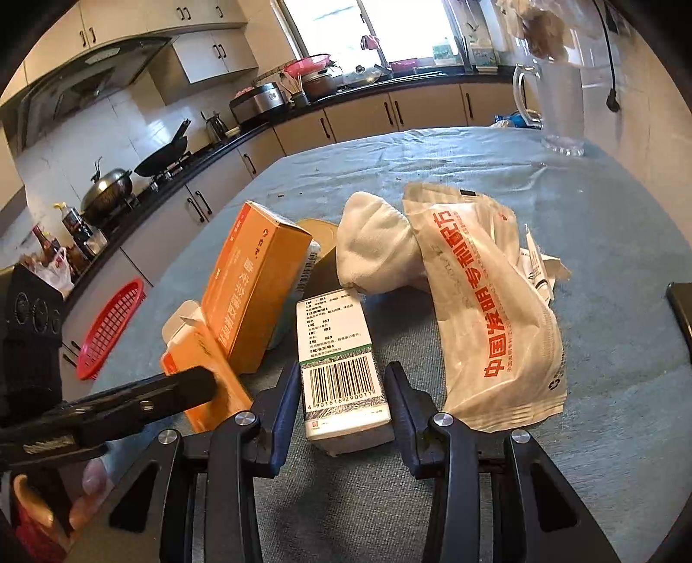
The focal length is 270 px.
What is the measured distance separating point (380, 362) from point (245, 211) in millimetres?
116

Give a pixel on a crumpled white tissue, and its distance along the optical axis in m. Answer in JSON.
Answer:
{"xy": [371, 247], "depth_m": 0.129}

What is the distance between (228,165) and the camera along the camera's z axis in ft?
3.55

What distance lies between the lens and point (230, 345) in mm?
144

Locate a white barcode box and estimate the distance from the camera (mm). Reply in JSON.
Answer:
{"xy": [341, 354], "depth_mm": 114}

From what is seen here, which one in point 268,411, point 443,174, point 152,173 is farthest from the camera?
point 152,173

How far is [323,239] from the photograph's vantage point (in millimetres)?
188

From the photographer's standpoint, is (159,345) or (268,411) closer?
(268,411)

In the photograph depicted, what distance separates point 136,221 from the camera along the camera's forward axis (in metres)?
0.71

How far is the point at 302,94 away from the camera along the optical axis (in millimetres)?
1157

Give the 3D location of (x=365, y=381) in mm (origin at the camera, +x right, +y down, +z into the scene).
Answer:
(10, 33, 103)

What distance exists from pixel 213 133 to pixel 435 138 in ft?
5.48

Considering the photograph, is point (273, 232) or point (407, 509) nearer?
point (407, 509)

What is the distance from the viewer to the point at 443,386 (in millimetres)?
121

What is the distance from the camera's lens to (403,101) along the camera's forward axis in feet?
3.36

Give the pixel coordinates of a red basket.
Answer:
(110, 328)

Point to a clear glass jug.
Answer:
(558, 103)

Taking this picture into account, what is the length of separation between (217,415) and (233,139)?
1.48 meters

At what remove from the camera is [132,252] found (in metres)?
0.71

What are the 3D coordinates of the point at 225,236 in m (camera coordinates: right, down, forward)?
(-0.159, -0.086, 0.334)

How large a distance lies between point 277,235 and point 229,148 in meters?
1.29
